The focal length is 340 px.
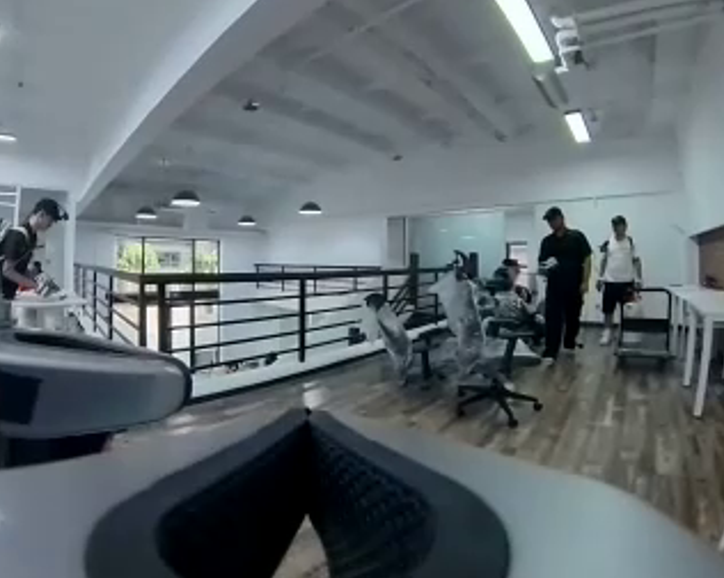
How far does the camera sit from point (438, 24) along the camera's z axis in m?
2.816

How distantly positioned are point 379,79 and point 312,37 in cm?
125.6

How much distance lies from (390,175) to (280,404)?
15.080ft

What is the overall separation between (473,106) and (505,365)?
394.6cm

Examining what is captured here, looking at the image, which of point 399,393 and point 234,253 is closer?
point 399,393

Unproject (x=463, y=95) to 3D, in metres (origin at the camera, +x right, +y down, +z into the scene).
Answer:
(1.489, -2.634, 4.322)

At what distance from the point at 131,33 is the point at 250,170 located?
291.0 centimetres

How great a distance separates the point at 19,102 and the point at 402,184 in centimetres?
653.0

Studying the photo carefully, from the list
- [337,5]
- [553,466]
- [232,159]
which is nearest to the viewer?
[553,466]

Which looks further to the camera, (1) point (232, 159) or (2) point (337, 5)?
(1) point (232, 159)

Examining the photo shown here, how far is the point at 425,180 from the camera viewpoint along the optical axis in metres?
6.031

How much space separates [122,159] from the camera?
9.207ft

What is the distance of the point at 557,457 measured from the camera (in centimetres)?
188.7

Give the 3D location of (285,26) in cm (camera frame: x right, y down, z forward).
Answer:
(-30.3, -112.2, 120.1)

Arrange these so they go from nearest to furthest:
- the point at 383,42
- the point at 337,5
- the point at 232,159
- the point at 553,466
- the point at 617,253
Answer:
the point at 553,466, the point at 337,5, the point at 383,42, the point at 617,253, the point at 232,159

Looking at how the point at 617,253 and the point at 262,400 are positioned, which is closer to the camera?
the point at 262,400

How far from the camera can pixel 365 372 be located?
11.495 ft

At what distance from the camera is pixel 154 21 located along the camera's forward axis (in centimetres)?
204.7

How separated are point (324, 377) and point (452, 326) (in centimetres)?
135.4

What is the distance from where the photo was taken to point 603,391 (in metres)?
2.795

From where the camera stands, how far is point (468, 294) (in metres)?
2.424

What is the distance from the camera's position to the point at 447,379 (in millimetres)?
3337

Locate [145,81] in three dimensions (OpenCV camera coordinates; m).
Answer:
(-1.751, -1.681, 2.167)
